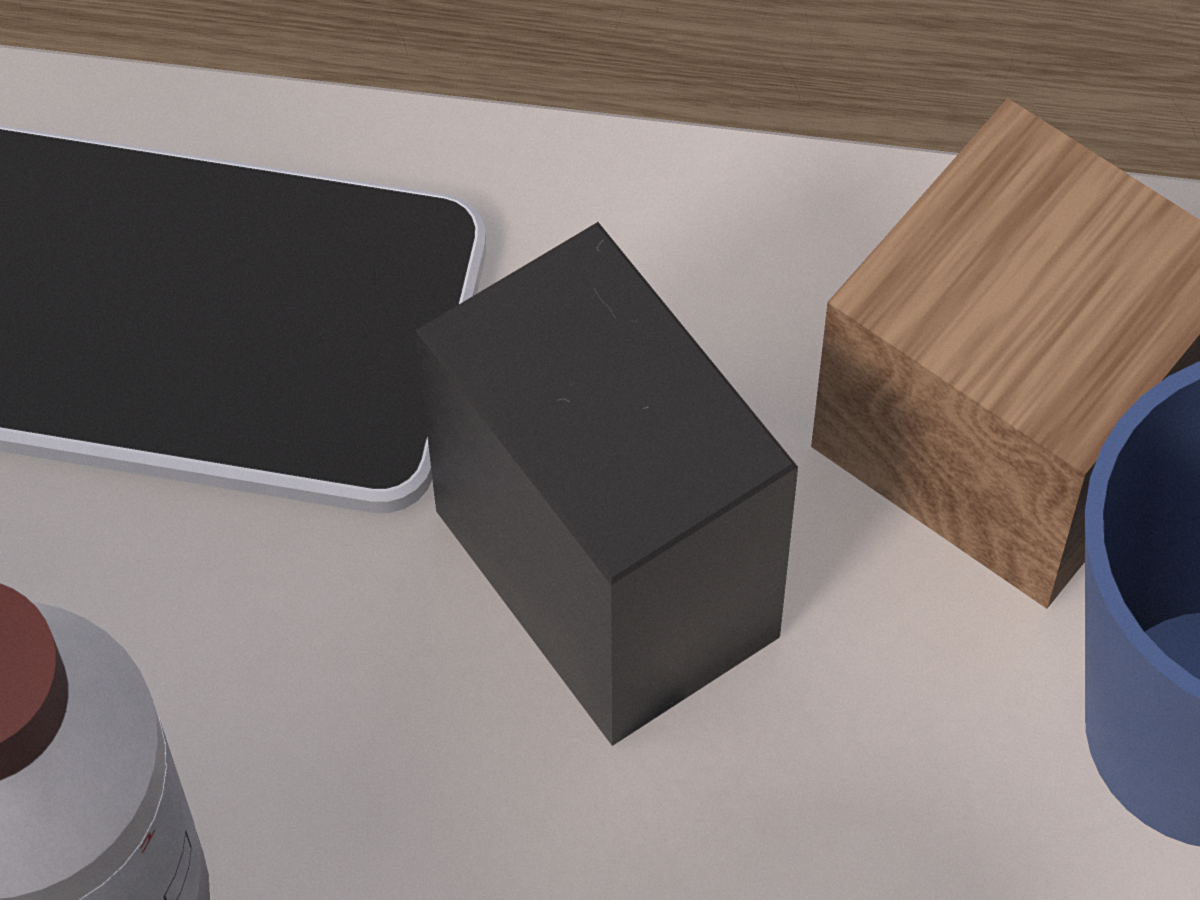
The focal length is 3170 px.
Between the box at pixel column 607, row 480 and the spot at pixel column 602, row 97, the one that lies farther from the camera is the spot at pixel column 602, row 97.
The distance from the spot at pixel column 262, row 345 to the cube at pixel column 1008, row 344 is 15.2 centimetres.
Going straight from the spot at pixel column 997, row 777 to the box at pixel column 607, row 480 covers 10.7 centimetres.
